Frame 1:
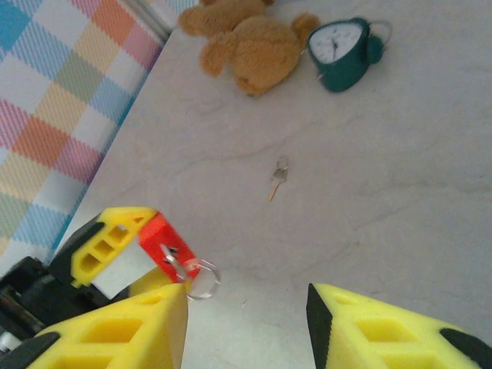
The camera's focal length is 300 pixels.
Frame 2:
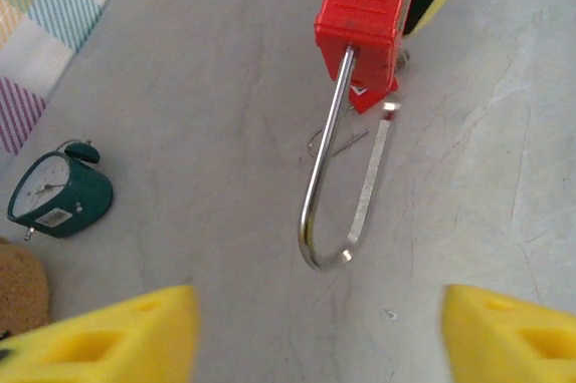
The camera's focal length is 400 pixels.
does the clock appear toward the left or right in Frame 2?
left
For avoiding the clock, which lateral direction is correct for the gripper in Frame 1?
left
